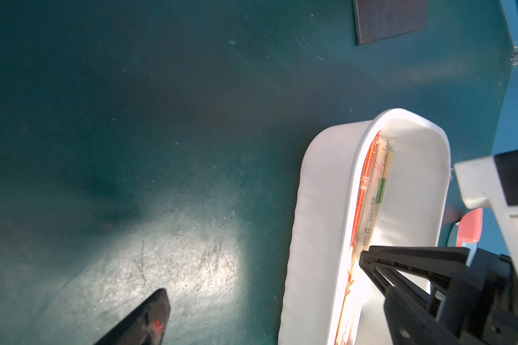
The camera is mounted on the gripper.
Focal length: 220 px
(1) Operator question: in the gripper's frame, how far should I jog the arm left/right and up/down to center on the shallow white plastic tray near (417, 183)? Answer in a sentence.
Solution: To line the gripper up with the shallow white plastic tray near (417, 183) in its own frame, it should move 14.8 cm to the right and 3.5 cm down.
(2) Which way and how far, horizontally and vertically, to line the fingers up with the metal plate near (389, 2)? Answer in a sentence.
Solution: Shift it 11.3 cm to the right and 12.3 cm up.
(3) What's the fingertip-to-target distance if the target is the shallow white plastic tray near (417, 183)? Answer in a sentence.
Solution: It's 20.1 cm.
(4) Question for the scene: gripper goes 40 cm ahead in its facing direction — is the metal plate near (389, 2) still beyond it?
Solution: No
